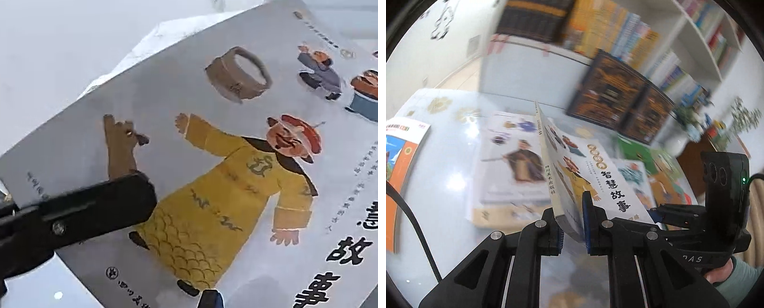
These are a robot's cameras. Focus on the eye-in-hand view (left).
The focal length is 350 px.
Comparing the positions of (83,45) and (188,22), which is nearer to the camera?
(188,22)

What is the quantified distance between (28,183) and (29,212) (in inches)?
1.13

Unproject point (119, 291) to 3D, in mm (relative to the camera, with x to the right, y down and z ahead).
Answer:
(-30, 54, 134)

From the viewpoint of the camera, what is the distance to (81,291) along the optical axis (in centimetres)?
30.1

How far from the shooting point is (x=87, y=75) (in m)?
1.444

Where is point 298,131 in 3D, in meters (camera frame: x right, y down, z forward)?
(0.056, -0.013, 0.179)

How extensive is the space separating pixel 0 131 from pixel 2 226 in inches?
52.86

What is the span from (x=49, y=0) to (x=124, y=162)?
4.550 feet

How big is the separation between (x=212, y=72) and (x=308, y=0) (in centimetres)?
32.4

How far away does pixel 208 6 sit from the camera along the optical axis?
179.7cm

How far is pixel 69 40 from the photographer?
1.360 metres

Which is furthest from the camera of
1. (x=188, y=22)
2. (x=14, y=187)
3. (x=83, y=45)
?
(x=83, y=45)

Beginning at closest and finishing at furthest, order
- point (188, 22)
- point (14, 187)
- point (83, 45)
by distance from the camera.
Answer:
point (14, 187) < point (188, 22) < point (83, 45)

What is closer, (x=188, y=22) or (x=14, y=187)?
(x=14, y=187)

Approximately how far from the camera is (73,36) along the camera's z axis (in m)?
1.368

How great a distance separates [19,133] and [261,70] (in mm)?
1318

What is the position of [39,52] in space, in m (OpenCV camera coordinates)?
(-0.603, -0.411, 1.292)

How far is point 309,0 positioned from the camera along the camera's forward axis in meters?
0.431

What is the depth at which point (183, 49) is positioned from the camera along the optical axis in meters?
0.194

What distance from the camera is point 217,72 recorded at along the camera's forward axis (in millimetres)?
193

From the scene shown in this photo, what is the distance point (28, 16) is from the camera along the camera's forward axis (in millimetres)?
1224

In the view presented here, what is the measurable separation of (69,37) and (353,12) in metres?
1.232
